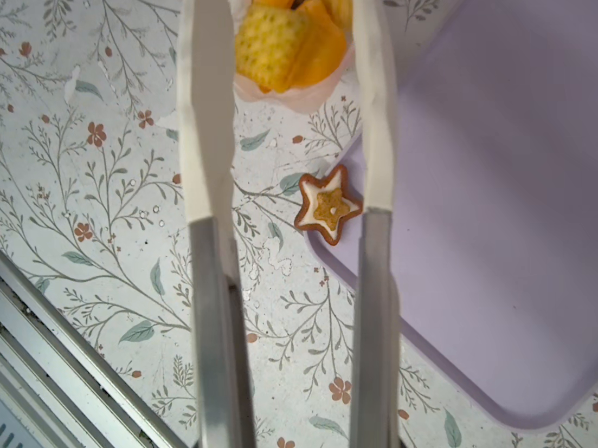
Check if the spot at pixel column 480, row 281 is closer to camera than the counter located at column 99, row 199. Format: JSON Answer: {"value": true}
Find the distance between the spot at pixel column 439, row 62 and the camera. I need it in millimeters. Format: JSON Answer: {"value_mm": 266}
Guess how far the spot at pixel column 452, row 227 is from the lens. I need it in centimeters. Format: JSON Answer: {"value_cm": 26.0}
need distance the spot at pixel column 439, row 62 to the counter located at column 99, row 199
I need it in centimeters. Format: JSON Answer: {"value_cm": 28.7}
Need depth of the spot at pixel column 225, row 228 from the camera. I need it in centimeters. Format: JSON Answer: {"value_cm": 7.8}
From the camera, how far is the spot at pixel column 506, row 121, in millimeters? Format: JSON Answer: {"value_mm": 257}
